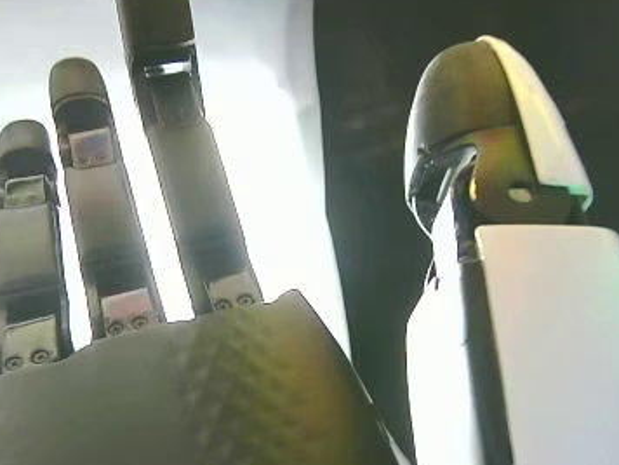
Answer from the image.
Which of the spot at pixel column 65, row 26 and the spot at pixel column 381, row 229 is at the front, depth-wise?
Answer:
spot at pixel column 65, row 26
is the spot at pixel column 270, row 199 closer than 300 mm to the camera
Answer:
No.
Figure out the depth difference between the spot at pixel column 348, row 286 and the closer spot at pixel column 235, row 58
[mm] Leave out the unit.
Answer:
88
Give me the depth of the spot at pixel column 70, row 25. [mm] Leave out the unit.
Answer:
387
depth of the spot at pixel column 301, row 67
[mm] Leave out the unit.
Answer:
538
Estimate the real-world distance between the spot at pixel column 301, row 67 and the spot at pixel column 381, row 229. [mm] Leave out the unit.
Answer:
176
